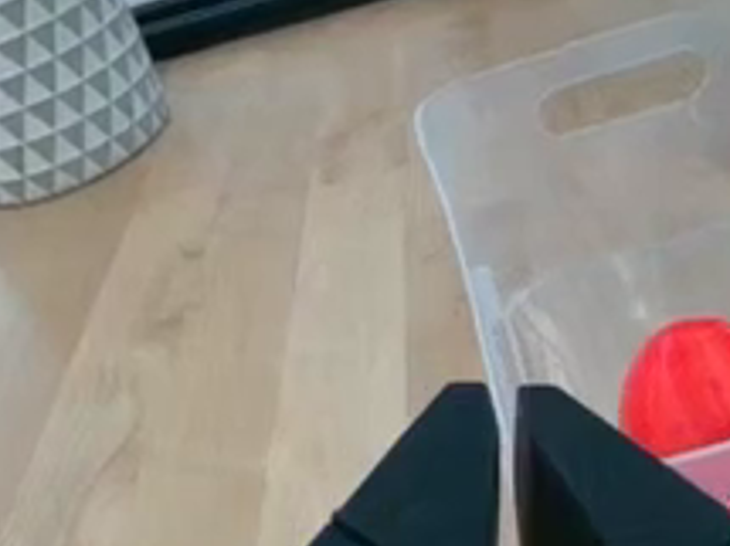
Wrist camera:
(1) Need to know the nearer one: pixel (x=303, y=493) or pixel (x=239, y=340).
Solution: Comparing pixel (x=303, y=493) and pixel (x=239, y=340), the smaller distance from the camera belongs to pixel (x=303, y=493).
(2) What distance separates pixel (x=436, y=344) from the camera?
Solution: The distance between the lens and pixel (x=436, y=344) is 37.8 centimetres.
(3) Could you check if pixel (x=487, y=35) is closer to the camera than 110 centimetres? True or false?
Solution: True.
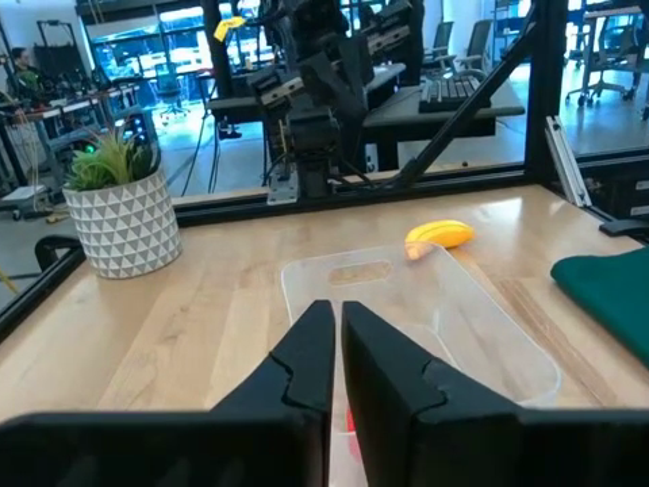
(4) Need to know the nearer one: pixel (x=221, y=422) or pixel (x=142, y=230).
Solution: Comparing pixel (x=221, y=422) and pixel (x=142, y=230), the smaller distance from the camera belongs to pixel (x=221, y=422).
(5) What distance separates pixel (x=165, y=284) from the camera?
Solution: The distance between the lens and pixel (x=165, y=284) is 52.9 centimetres.
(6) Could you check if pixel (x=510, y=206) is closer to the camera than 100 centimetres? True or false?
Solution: True.
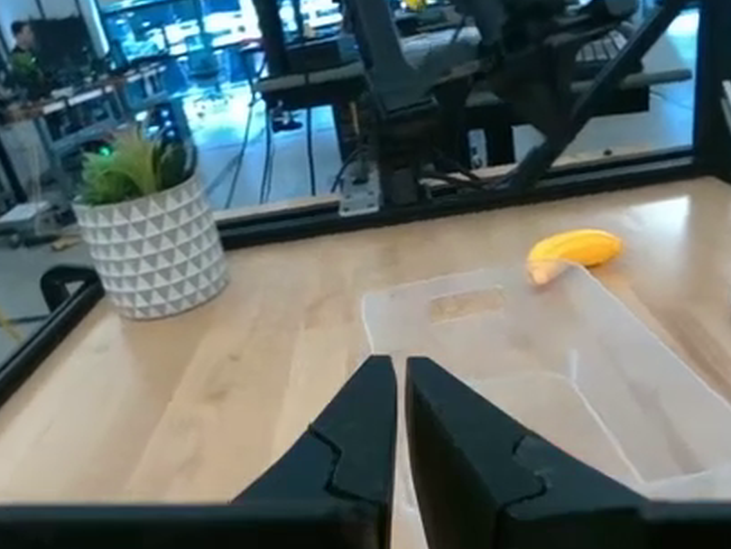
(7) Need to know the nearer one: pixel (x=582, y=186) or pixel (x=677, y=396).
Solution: Comparing pixel (x=582, y=186) and pixel (x=677, y=396), the smaller distance from the camera belongs to pixel (x=677, y=396).
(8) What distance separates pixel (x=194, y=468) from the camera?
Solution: The distance between the lens and pixel (x=194, y=468) is 36.6 centimetres.
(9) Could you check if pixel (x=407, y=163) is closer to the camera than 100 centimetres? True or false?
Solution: True.
